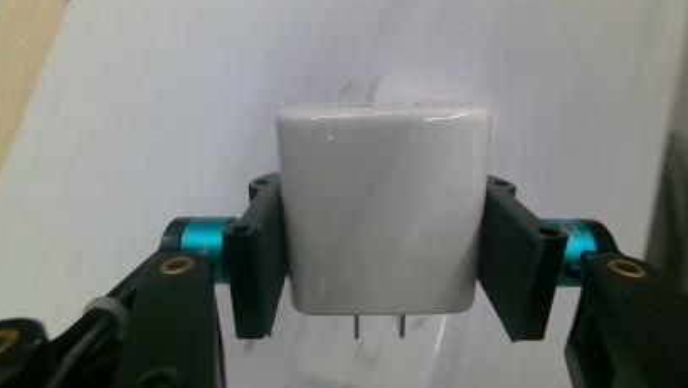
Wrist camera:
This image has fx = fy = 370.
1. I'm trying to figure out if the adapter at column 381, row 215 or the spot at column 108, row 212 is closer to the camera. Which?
adapter at column 381, row 215
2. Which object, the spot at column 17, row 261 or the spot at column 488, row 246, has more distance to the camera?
spot at column 17, row 261
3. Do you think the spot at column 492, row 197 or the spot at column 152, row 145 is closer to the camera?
spot at column 492, row 197
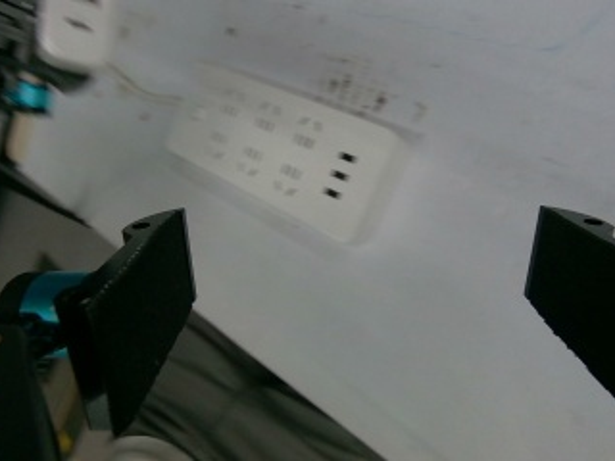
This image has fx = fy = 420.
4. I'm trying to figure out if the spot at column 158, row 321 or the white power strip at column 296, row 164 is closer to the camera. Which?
spot at column 158, row 321
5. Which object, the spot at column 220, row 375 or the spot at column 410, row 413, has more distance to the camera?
spot at column 220, row 375
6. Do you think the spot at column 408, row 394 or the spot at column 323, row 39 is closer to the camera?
spot at column 408, row 394
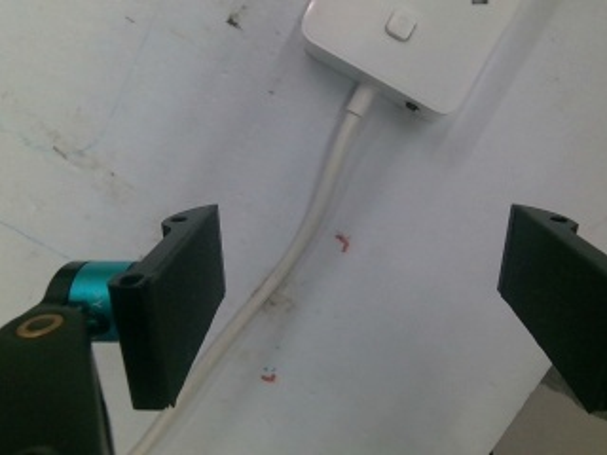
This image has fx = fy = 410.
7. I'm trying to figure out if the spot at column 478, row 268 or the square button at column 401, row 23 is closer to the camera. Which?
square button at column 401, row 23
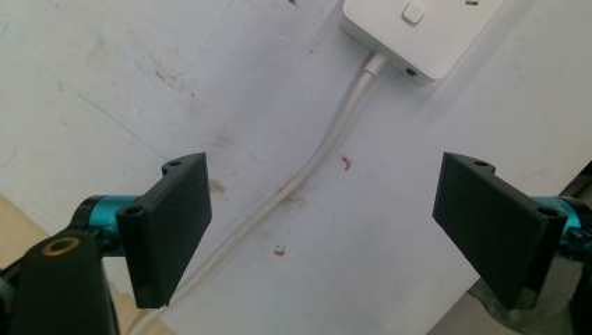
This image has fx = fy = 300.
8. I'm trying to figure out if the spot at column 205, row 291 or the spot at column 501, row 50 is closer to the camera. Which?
spot at column 501, row 50
